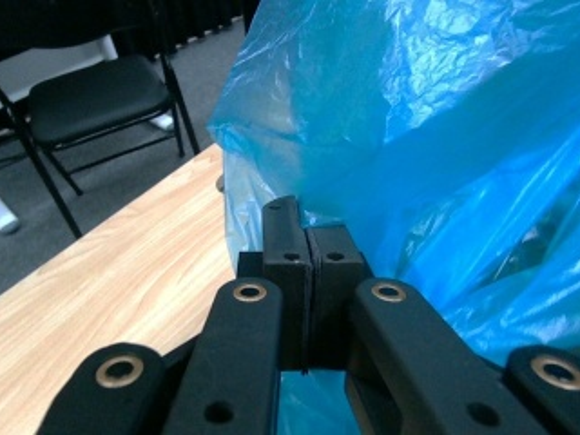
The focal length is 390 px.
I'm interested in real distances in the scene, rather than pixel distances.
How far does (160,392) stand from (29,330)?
0.389m

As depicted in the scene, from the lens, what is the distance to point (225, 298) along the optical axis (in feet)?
0.230

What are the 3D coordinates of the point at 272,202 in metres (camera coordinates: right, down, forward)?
(-0.005, -0.004, 0.114)

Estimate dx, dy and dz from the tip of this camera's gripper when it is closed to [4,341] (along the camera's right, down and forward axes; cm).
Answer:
(-27.1, 11.1, 23.5)

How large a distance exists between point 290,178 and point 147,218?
36.9 centimetres

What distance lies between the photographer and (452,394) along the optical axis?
5.1 cm

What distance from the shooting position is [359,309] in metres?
0.072

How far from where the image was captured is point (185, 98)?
1.893 meters

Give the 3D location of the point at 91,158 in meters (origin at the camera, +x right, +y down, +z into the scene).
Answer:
(-0.819, -0.243, 1.552)

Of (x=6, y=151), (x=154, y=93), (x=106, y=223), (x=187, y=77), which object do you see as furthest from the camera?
(x=187, y=77)

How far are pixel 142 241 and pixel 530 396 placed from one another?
1.384 feet

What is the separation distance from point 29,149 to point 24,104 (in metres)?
0.676

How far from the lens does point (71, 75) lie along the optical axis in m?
1.159

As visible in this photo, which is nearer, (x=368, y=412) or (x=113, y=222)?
(x=368, y=412)

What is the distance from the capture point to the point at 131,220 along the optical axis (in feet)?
1.483

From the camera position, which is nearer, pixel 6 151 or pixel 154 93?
pixel 154 93

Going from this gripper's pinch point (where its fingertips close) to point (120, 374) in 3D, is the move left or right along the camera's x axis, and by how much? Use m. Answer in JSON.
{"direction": "left", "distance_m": 0.026}

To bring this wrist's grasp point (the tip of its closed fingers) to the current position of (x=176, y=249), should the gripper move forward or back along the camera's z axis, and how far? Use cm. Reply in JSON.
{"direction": "forward", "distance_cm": 30.3}

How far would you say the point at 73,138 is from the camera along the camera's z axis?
37.69 inches

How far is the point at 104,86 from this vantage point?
1.095 meters

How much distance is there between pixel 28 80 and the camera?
148.7cm

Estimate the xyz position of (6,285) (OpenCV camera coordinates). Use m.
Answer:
(-0.901, 0.216, 1.168)

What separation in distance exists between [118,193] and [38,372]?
1203mm

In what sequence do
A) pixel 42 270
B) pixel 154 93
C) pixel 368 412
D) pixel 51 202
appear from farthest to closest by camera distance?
pixel 51 202 > pixel 154 93 > pixel 42 270 > pixel 368 412

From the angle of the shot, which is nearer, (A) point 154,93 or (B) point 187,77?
(A) point 154,93

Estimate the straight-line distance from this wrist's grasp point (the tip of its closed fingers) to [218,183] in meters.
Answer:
0.391

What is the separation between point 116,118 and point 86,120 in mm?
77
